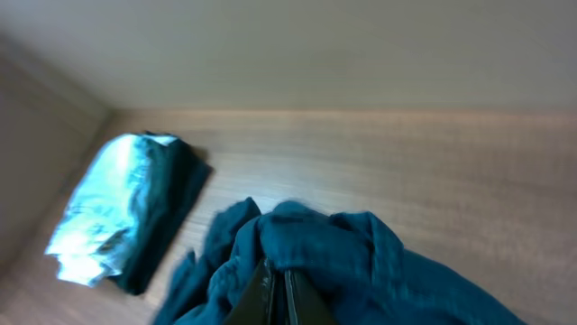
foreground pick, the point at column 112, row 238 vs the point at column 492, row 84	The point at column 492, row 84
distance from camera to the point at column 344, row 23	12.5 inches
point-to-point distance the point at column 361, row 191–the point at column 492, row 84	7.6 inches
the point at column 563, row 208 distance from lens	11.1 inches
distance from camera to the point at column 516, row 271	10.9 inches
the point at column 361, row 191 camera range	15.3 inches
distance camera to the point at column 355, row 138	17.0 inches
